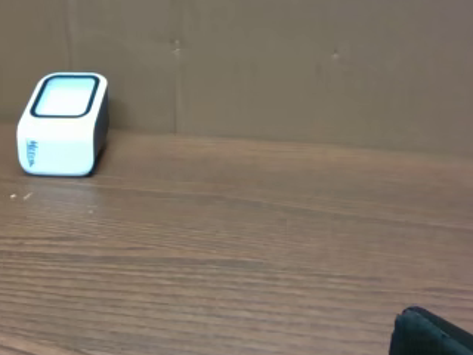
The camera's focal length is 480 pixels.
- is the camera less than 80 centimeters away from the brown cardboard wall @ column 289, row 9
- Yes
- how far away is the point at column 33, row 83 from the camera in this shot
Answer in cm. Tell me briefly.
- It's about 65.1 centimeters away.
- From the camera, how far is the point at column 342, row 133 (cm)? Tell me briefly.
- It's roughly 62.1 centimeters from the lens.
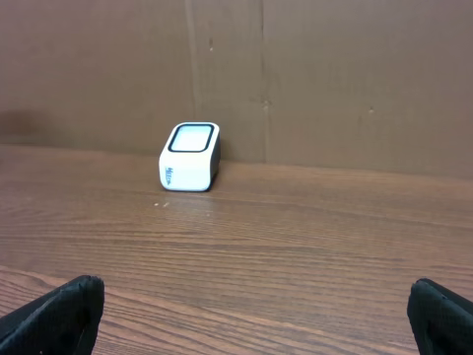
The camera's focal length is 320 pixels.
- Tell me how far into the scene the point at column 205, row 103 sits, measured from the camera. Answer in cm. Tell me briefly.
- Somewhere near 64.9 centimeters.
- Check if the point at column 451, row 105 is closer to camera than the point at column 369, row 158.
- Yes
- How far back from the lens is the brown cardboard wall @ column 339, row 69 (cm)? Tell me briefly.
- Looks like 53.5 centimeters.
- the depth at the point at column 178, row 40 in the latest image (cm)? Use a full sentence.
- The point at column 178, row 40 in the latest image sits about 61.4 centimeters away.
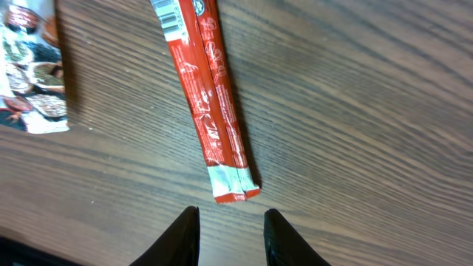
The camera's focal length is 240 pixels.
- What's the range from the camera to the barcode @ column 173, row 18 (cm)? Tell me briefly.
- Its depth is about 12.0 centimeters.
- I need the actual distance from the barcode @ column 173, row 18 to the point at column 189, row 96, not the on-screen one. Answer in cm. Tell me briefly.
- Around 4.1 centimeters.
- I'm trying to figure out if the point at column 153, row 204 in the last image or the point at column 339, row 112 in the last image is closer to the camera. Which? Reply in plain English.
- Closer: the point at column 339, row 112 in the last image
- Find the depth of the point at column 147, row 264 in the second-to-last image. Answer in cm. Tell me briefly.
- 39.4 centimeters, roughly.
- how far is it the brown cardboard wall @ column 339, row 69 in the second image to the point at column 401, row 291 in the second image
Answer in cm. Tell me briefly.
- Roughly 37.1 centimeters in a straight line.
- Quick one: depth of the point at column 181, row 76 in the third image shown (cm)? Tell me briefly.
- Around 13.2 centimeters.
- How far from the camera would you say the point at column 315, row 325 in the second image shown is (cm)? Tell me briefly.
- Roughly 29.6 centimeters from the viewpoint.
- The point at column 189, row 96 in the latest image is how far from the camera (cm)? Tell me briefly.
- I'd estimate 13.7 centimeters.
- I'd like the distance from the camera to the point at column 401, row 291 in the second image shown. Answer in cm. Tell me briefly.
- About 32.4 centimeters.
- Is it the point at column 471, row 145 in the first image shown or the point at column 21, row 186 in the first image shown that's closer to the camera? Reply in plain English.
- The point at column 21, row 186 in the first image shown, by the look of it.
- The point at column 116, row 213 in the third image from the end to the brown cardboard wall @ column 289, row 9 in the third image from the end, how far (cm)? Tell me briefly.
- They're about 30.7 centimeters apart.
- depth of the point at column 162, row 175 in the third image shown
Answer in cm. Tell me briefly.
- Around 18.7 centimeters.
